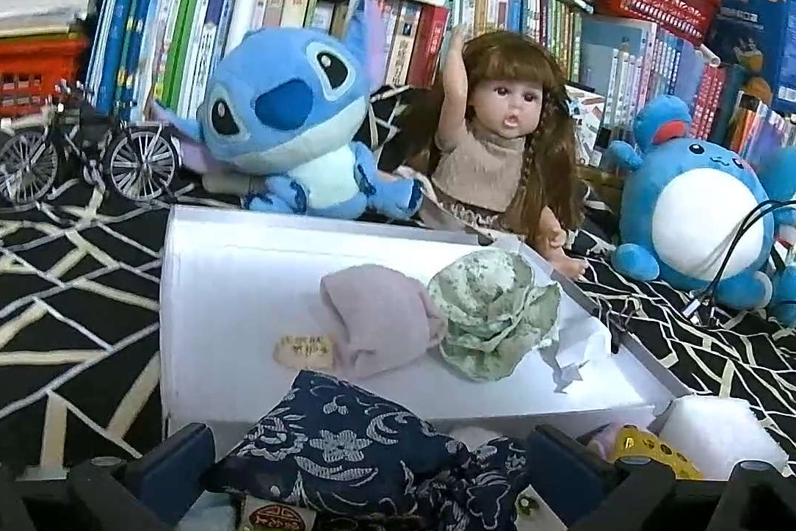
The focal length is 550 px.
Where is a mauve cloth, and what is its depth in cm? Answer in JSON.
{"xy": [388, 313], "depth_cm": 28.2}
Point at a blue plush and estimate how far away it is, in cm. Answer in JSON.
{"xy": [690, 191], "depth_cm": 52.5}
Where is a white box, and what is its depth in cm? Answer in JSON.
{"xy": [241, 277], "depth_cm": 35.3}
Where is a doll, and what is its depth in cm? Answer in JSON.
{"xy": [490, 138], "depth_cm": 50.3}
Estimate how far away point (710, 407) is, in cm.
25.7
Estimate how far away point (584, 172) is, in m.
0.65
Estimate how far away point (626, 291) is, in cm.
52.6
